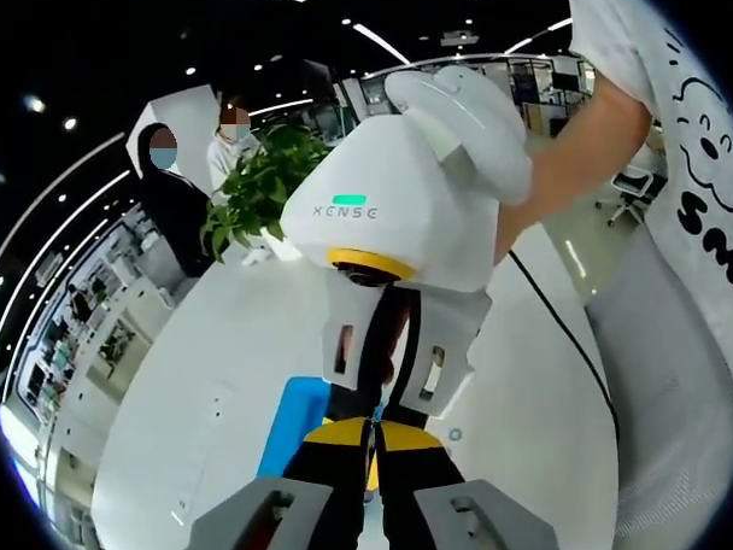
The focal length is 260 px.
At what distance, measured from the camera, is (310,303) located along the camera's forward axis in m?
0.507

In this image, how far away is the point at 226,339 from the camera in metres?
0.514

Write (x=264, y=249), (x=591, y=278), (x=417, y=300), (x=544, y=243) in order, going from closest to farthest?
1. (x=417, y=300)
2. (x=544, y=243)
3. (x=264, y=249)
4. (x=591, y=278)

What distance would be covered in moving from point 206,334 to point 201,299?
0.727 ft

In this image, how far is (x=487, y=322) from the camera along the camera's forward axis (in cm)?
33.6

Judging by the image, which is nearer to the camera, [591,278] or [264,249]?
[264,249]

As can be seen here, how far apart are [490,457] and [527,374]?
0.115 metres

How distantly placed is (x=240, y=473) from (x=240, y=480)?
0.012 meters

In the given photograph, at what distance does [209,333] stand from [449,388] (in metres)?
0.636

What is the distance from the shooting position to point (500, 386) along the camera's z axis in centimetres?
26.0

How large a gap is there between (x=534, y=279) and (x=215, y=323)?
2.381 ft

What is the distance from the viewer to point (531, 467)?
0.171 m

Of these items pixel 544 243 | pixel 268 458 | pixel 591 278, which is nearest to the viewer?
pixel 268 458

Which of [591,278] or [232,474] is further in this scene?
[591,278]

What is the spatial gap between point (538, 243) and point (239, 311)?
691 millimetres

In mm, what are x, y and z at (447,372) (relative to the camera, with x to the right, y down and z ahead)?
(42, 50, 120)

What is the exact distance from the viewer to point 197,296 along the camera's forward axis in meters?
0.756

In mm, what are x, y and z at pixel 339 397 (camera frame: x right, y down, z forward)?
(-17, 75, 144)

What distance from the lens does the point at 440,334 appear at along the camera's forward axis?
0.407 feet

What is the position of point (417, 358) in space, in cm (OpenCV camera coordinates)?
(2.6, 4.3, 12.4)

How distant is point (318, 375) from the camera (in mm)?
366

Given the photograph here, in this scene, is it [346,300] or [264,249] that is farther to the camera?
[264,249]

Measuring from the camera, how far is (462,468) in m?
0.204
